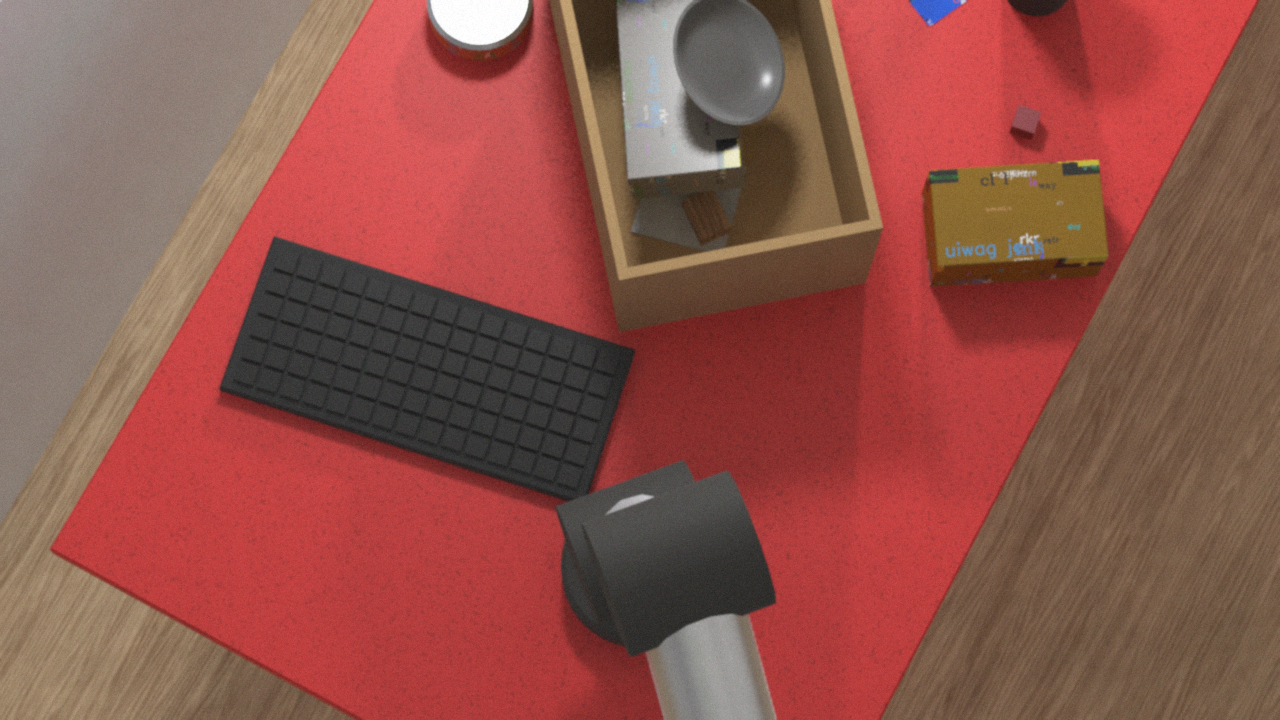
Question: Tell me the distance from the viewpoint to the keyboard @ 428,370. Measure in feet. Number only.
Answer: 8.3

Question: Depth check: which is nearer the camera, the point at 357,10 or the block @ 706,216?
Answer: block @ 706,216

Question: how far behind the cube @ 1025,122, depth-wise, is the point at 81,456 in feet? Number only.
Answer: 2.0

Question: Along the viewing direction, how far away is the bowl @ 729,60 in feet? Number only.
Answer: 8.2

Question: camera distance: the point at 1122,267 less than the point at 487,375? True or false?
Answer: False.

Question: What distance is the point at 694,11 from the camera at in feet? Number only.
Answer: 8.1

